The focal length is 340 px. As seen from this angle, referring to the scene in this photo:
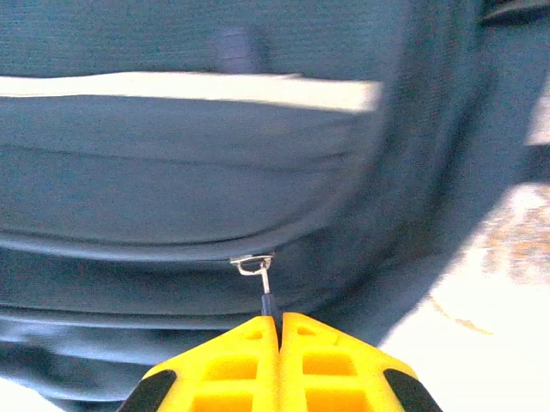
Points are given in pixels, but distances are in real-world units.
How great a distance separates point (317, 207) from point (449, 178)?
0.078 metres

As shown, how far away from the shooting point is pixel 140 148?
0.581ft

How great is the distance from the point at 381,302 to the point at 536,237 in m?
0.093

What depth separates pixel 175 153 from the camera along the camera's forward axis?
0.175 meters

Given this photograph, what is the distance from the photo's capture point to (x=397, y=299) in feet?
0.613

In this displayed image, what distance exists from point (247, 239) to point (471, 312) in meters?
0.132

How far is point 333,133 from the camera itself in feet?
0.559

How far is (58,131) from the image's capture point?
182 mm

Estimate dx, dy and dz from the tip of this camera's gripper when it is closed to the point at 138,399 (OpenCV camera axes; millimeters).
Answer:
(-24, -3, -38)

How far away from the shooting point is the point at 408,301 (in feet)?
0.618

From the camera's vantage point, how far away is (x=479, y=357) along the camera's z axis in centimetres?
18.2

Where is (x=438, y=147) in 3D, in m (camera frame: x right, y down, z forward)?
(0.087, -0.032, 0.179)

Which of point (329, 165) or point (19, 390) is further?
point (19, 390)

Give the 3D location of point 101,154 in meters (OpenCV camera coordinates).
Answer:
(-0.094, -0.028, 0.179)

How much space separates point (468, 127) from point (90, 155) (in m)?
0.206

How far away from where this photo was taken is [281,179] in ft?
0.560

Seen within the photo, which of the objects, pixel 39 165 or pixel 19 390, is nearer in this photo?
pixel 39 165

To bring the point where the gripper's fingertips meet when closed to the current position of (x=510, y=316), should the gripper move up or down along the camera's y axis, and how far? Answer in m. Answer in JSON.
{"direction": "down", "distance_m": 0.025}

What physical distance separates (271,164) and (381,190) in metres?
0.059

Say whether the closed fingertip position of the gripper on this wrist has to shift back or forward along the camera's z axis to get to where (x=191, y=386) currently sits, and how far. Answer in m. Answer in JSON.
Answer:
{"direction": "back", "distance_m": 0.034}

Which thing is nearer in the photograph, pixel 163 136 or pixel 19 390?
pixel 163 136

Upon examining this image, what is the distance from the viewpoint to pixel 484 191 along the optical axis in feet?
0.589

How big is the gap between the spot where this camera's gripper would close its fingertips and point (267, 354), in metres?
0.025

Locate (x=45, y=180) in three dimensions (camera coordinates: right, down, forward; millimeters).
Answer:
(-125, -14, 181)
